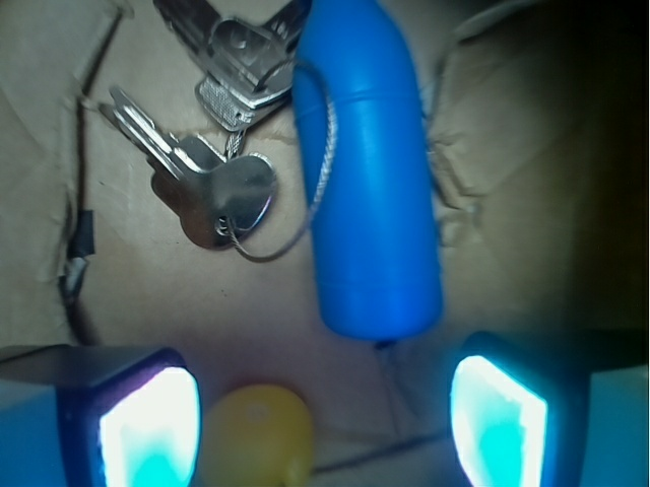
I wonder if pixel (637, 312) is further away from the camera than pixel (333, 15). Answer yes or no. Yes
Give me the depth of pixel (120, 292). From the lens, pixel (120, 292) is about 10.1 cm away.
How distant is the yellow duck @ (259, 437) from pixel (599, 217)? The distance separating pixel (599, 217) and the yellow duck @ (259, 437) is roughly 12.3 cm.
